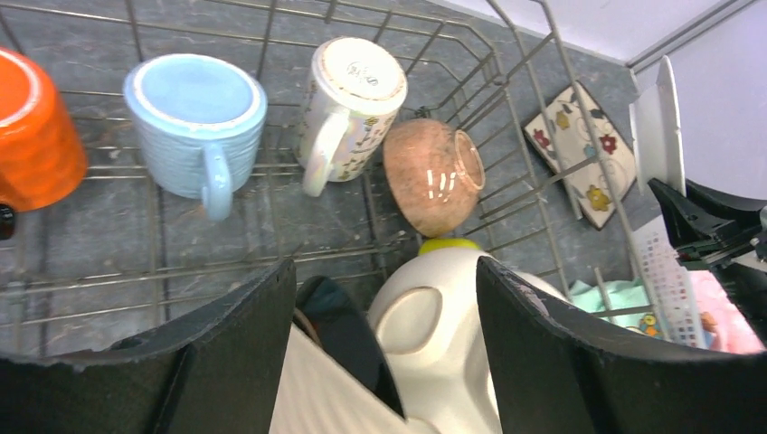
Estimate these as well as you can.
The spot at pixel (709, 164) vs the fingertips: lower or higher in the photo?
The spot at pixel (709, 164) is higher in the photo.

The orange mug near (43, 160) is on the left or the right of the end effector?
Left, I think.

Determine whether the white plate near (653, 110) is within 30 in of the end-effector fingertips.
Yes

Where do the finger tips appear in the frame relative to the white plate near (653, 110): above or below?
The finger tips appear below the white plate near (653, 110) in the frame.

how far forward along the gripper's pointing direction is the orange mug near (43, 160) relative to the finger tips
Around 122 mm forward.

